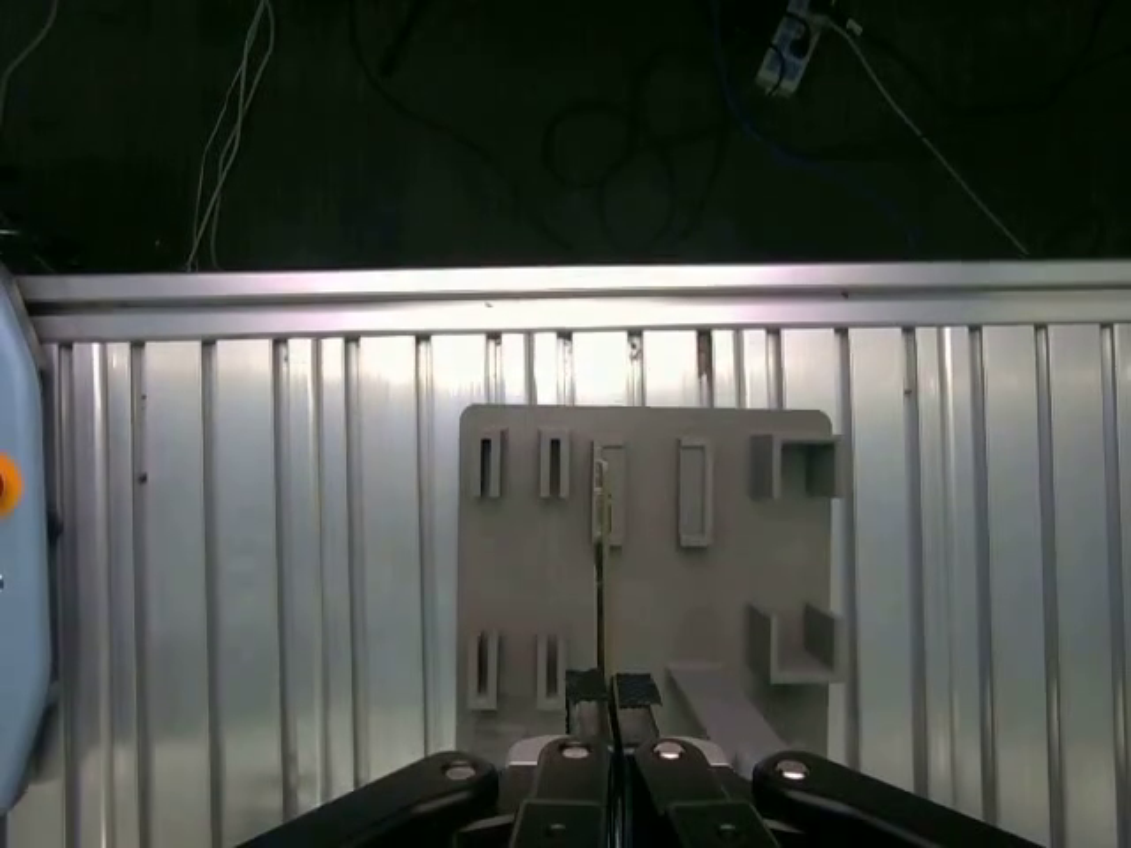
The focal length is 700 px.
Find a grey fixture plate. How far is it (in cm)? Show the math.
Position in the image: (720, 490)
Opposite edges: (458, 583), (829, 586)
Span in the image = √((829 − 458)² + (586 − 583)²) = 371 px
Real span ≈ 20.6 cm
Depth = focal length × real span ÷ span in the image = 700 × 20.6 ÷ 371 = 38.9 cm
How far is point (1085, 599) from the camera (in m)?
0.402
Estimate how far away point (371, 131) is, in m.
1.219
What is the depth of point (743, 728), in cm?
28.0
